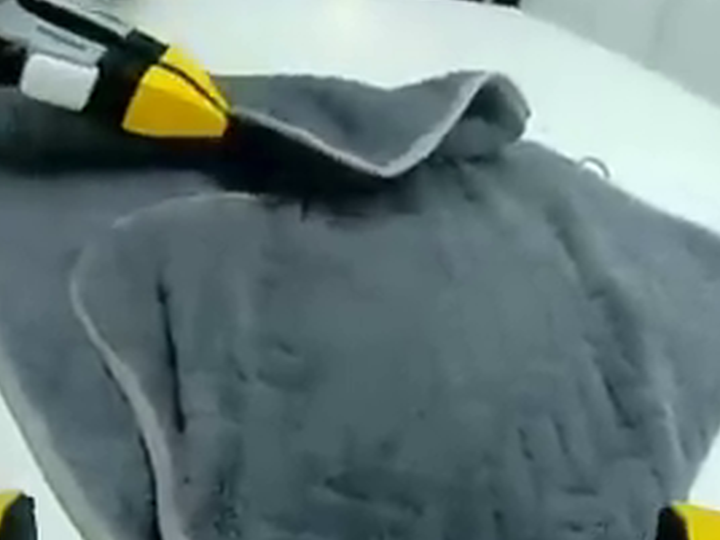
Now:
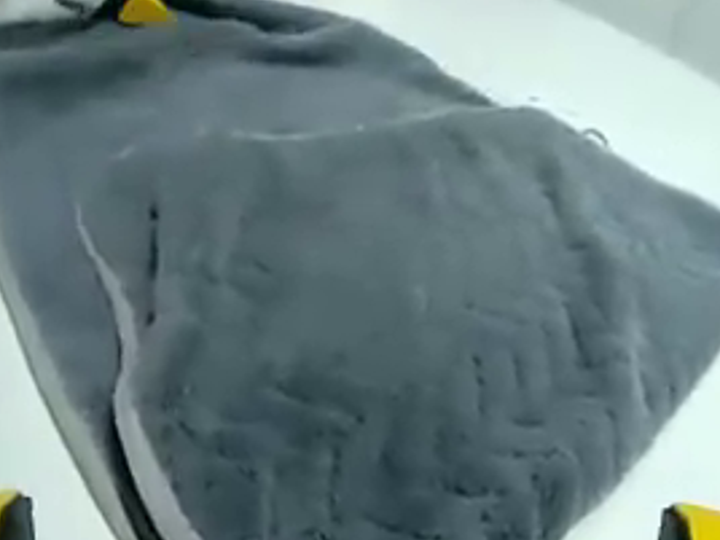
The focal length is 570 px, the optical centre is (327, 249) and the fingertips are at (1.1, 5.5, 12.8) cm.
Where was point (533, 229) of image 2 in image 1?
[552, 278]
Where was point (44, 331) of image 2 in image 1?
[53, 434]
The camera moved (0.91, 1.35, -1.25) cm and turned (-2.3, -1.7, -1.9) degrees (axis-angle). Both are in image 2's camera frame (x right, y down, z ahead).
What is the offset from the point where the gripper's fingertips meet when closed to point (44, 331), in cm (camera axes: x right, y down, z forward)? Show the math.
Match in image 1: (53, 434)
Lens distortion: too large to triangulate
Depth by eye: about 16.9 cm
Right of the camera: about -9.3 cm
Down from the camera: about 2.7 cm
From the fingertips = (right, down, depth) - fingertips = (-9.3, 2.7, 16.9) - (1.1, 5.5, 12.8) = (-10.4, -2.8, 4.1) cm
Between the fingers? no
